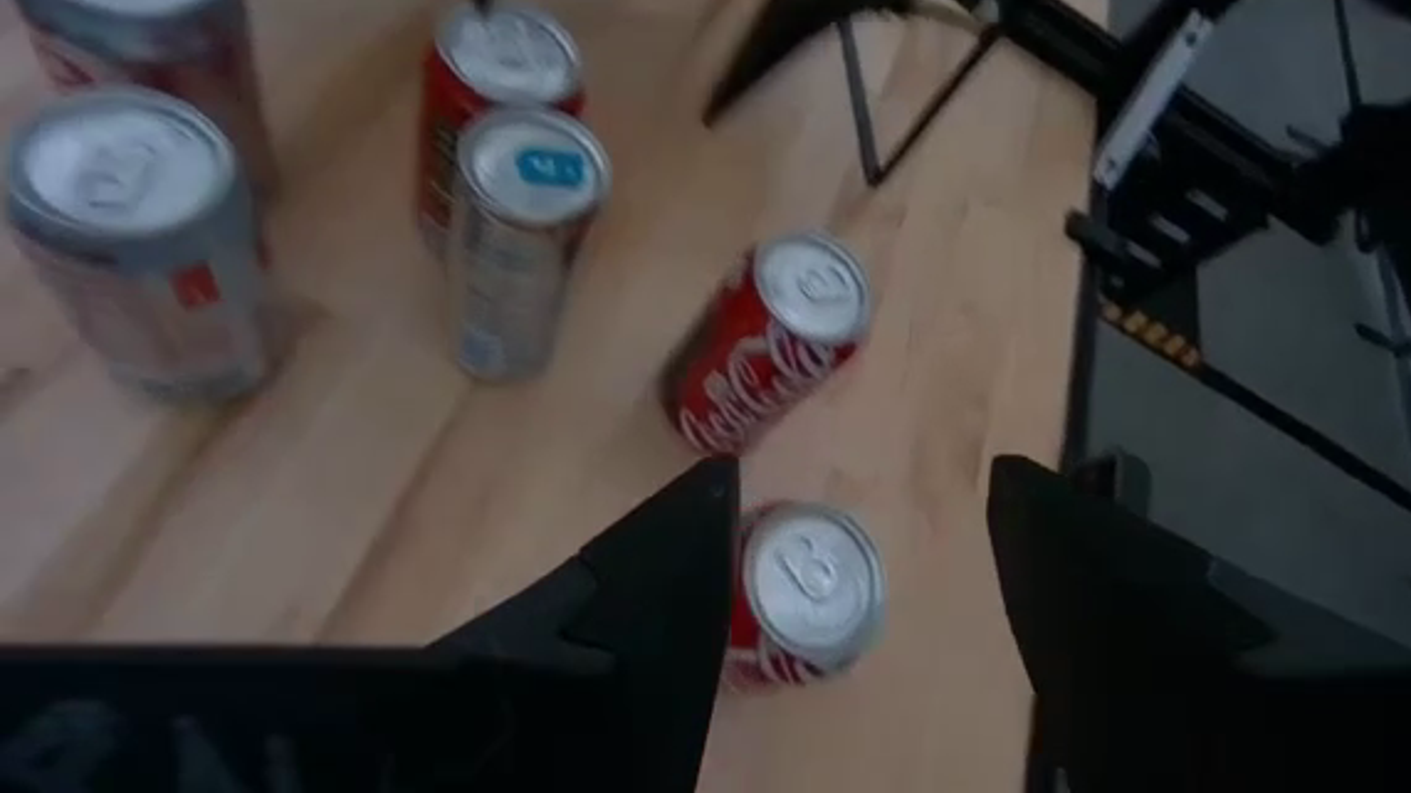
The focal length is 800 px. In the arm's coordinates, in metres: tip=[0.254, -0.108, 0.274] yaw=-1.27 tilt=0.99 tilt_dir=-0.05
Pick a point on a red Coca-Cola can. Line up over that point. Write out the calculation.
Red Coca-Cola can: pixel (809, 571)
Going straight down, the gripper lands at: (506, 727)
Error right in the image ~ 0.072 m
Error up in the image ~ 0.040 m
Image right, in the arm's axes = (cos(yaw), sin(yaw)) = (cos(-1.27), sin(-1.27)) = (0.296, -0.955)
Image up, in the arm's axes = (-sin(yaw), cos(yaw)) = (0.955, 0.296)
Move = error right * image right + error up * image up = 0.072 * (0.296, -0.955) + 0.040 * (0.955, 0.296) = (0.060, -0.057) m
Goal = tip + move = (0.254, -0.108) + (0.060, -0.057) = (0.314, -0.165) m
Length of the move = sqrt(0.060**2 + (-0.057)**2) = 0.083 m
Already lined up (within 0.02 m)? 0.083 >= 0.02, so no
